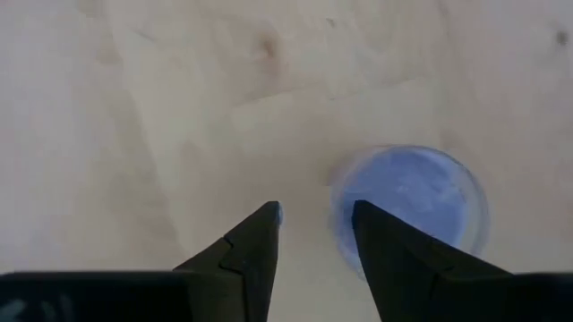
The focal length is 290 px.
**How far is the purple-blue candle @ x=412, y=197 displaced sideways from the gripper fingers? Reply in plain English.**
Something like 5.0 centimeters right.

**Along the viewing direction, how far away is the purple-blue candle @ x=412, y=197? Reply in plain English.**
The purple-blue candle @ x=412, y=197 sits about 14.2 centimeters away.

